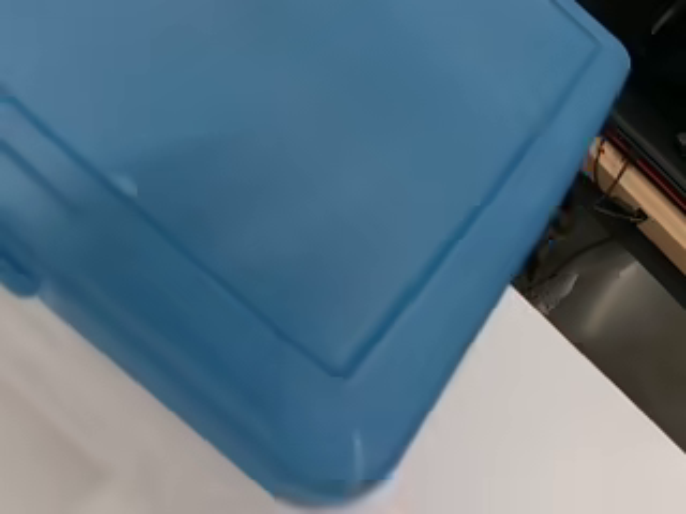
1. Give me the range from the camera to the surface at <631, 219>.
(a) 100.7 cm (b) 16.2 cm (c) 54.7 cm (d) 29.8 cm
(a) 100.7 cm
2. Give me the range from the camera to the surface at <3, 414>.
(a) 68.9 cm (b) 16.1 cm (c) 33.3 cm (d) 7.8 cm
(c) 33.3 cm
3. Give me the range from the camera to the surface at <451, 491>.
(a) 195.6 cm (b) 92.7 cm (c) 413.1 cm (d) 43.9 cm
(d) 43.9 cm
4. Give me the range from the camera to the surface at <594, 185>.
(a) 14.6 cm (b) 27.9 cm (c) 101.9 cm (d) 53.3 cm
(c) 101.9 cm
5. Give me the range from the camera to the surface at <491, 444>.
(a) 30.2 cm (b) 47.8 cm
(b) 47.8 cm
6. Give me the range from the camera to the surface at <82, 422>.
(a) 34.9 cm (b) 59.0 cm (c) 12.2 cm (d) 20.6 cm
(a) 34.9 cm
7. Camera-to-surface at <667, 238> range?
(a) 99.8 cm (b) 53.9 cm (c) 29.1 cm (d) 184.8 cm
(a) 99.8 cm
